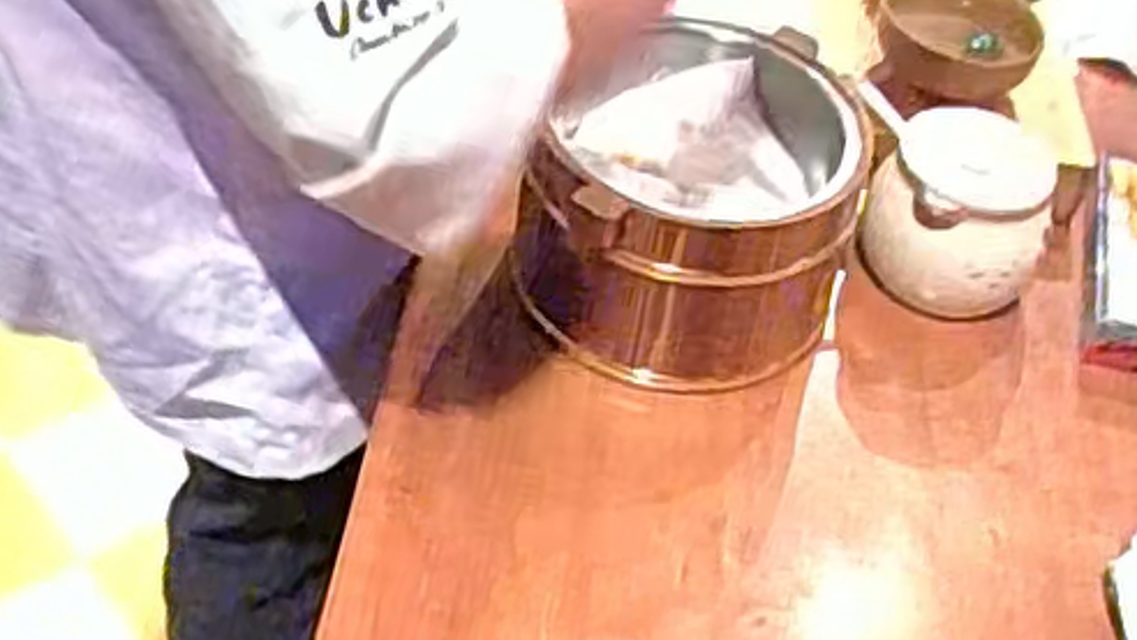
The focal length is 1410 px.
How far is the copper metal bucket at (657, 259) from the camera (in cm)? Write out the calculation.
Edges: (690, 17), (690, 392)
Physical size: about 21.9 cm
Size in the image = 392 - 17 = 375 px
Distance = focal length * physical size / size in the image = 1410 * 21.9 / 375 = 82.3 cm
